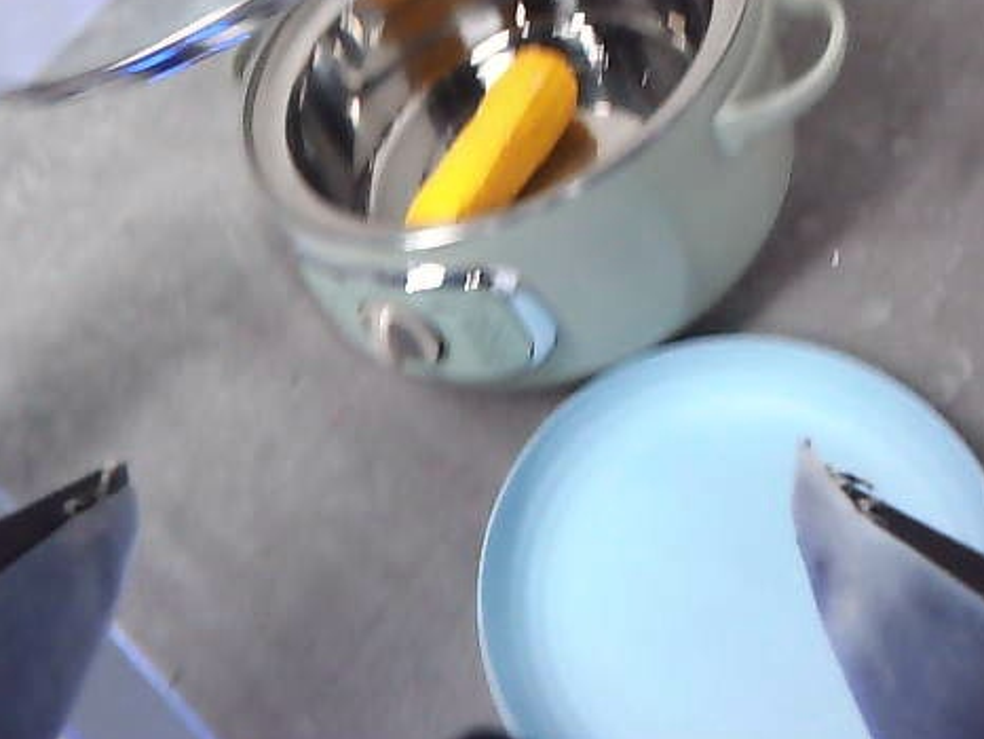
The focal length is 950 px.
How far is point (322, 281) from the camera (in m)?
0.417
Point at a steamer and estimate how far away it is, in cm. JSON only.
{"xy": [628, 275], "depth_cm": 38.5}
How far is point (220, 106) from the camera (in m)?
0.704
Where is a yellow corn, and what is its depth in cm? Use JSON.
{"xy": [499, 134], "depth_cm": 45.4}
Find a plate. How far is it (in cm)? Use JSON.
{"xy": [708, 564], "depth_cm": 38.7}
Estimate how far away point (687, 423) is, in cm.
42.2
